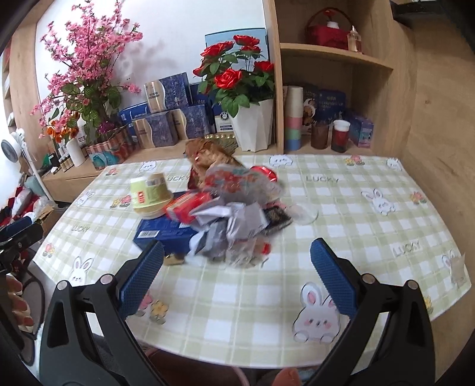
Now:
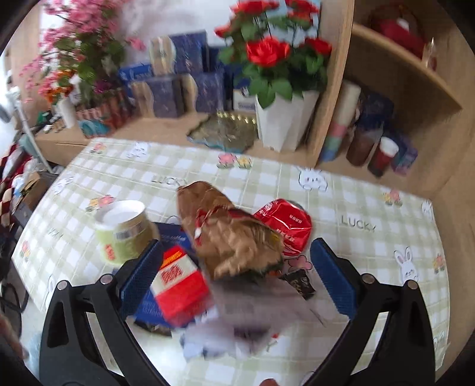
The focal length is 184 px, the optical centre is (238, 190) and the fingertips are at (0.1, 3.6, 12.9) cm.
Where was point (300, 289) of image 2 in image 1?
[278, 216]
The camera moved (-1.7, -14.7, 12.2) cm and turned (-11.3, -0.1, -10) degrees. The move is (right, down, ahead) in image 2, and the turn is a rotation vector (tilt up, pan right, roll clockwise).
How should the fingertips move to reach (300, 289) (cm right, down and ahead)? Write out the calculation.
Match in image 1: (278, 216)
Lens distortion: too large to triangulate
Depth: about 22.3 cm
Right of the camera: about 8.9 cm
Down from the camera: about 14.1 cm
Offset = (right, down, depth) - fingertips = (8.9, 14.1, 22.3) - (0.1, 3.6, 12.9) = (8.8, 10.5, 9.4) cm
If I closed now, would that point be between the fingertips? no
